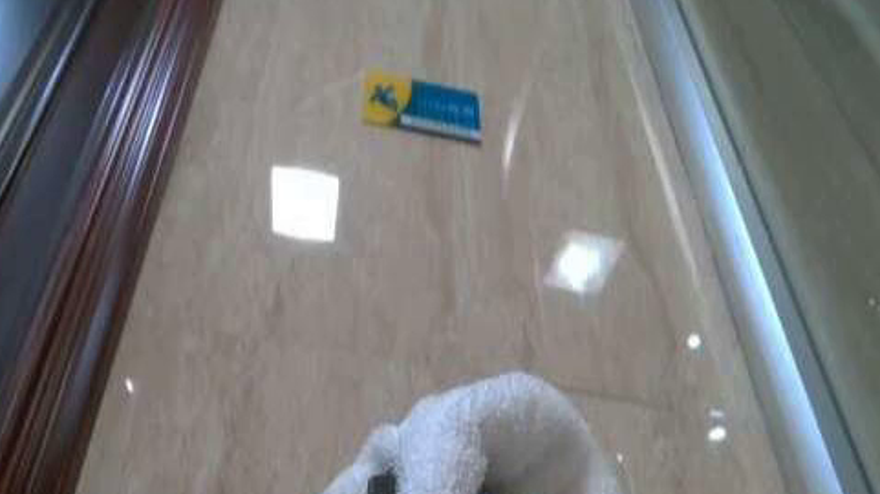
A ruler laid along the blue-yellow wall sticker near (x=405, y=103) would read about 5 in.
To fit around the blue-yellow wall sticker near (x=405, y=103), the fingers should spread 2 in.
The distance between the lens and the blue-yellow wall sticker near (x=405, y=103) is 24 in.
